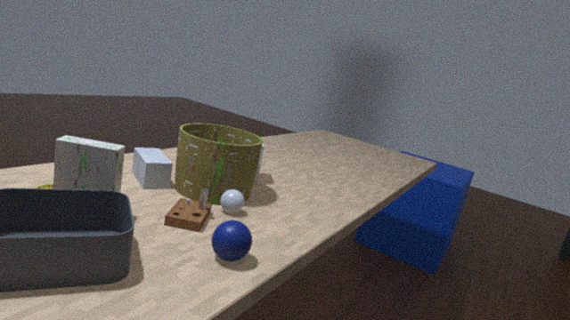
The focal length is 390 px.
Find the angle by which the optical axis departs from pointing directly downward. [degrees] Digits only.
75
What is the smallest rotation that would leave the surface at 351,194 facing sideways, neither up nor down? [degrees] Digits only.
90
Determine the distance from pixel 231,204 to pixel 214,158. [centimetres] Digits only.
9
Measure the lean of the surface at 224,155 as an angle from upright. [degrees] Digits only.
1
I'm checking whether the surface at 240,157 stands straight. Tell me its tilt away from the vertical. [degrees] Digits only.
1
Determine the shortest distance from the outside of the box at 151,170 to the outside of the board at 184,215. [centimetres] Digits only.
8
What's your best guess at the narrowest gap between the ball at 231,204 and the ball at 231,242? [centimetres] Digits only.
11
